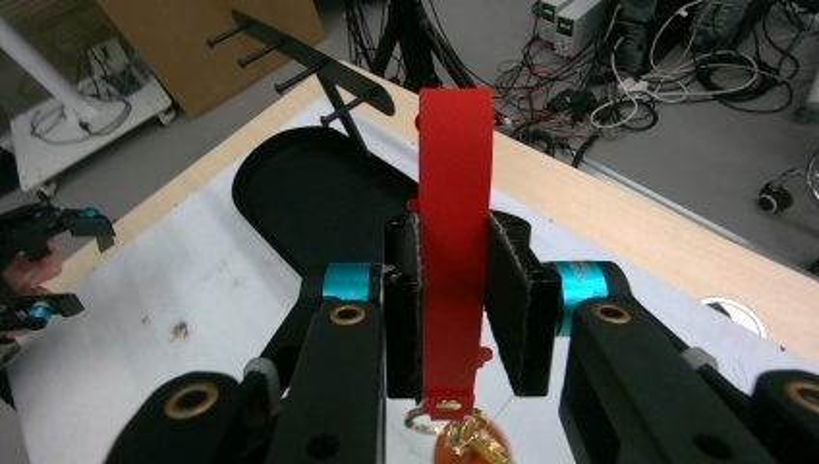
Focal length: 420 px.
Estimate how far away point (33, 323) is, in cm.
35.8
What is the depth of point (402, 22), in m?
1.355
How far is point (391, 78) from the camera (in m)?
1.634
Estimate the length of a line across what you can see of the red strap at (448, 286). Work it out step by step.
Actual size ≈ 8.5 cm
Edges: (443, 418), (457, 90)
Size in the image = √((457 - 443)² + (418 - 90)²) = 328 px
